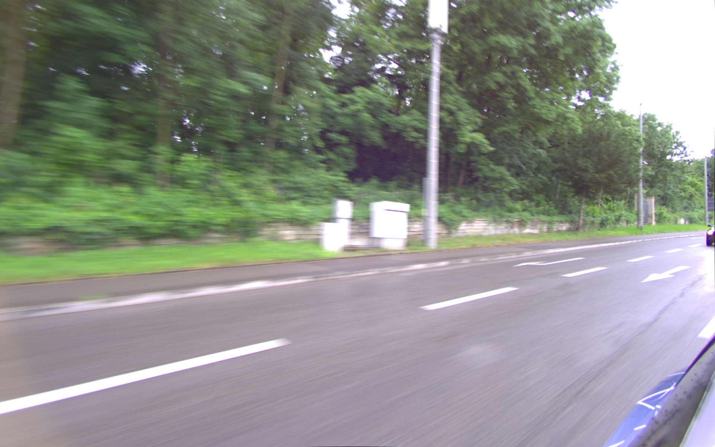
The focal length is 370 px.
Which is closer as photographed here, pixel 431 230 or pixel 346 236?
pixel 346 236

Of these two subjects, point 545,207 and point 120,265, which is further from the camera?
point 545,207

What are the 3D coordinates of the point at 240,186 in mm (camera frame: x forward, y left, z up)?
(13969, 4239, 1201)

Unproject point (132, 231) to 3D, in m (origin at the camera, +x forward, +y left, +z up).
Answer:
(10.27, 6.11, -0.32)

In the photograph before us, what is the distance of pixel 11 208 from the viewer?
8.79m

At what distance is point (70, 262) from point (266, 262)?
455 centimetres

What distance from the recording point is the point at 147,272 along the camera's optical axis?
28.8 feet

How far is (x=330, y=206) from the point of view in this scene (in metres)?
15.0

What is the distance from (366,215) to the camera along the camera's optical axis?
15.6 m

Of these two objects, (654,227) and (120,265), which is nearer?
(120,265)

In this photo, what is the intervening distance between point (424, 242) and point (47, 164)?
13.3 meters

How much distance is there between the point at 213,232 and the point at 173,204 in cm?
152

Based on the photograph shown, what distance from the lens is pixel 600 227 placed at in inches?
1271

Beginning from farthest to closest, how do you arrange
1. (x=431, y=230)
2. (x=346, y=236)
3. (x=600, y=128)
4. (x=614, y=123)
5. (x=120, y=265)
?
(x=600, y=128)
(x=614, y=123)
(x=431, y=230)
(x=346, y=236)
(x=120, y=265)

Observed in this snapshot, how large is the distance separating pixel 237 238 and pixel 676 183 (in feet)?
233

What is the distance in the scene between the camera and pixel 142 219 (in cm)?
1023

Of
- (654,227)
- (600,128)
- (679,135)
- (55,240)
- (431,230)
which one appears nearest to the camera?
(55,240)

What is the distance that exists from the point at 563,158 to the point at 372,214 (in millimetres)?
21137

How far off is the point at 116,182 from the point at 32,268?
437 cm

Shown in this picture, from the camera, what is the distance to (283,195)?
49.1ft

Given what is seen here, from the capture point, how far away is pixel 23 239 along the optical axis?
353 inches

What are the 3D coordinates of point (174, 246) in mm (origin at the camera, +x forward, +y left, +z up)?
(11029, 5313, -784)

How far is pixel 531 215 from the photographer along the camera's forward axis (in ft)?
78.6
